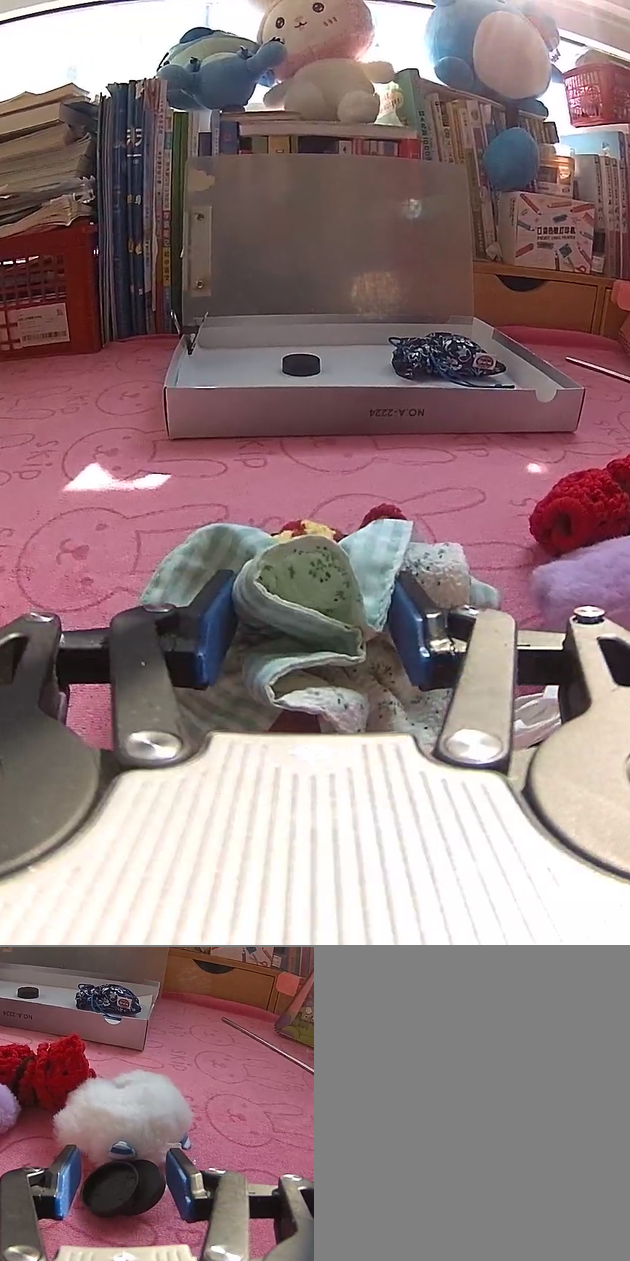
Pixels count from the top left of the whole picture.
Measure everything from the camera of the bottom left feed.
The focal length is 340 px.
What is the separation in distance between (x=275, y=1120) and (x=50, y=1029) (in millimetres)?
252

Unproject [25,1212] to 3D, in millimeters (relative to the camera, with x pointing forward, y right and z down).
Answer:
(72, -29, 25)

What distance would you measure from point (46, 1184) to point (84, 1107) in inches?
4.25

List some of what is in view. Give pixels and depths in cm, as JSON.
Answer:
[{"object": "black round lid", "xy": [122, 1188], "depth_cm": 17.7}, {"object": "white fluffy toy", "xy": [124, 1111], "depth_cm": 19.5}]

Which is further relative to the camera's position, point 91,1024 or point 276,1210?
point 91,1024

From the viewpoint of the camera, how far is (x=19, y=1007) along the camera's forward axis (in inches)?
13.91

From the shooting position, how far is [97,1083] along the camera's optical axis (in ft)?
0.725

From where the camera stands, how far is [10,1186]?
84mm

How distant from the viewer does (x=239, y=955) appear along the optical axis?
0.577m

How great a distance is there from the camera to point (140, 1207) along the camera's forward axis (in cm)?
17.1

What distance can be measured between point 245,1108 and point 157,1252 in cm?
25.6

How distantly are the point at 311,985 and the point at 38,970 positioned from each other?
0.448 m

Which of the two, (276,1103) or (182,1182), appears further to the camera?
(276,1103)

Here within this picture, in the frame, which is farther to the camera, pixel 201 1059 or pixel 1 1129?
pixel 201 1059

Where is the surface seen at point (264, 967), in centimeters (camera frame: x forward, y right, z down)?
(57.8, 20.1, -24.2)

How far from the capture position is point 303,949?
0.571 m

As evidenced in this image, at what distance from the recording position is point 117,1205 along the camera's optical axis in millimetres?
169

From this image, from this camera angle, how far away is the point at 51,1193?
3.51 inches
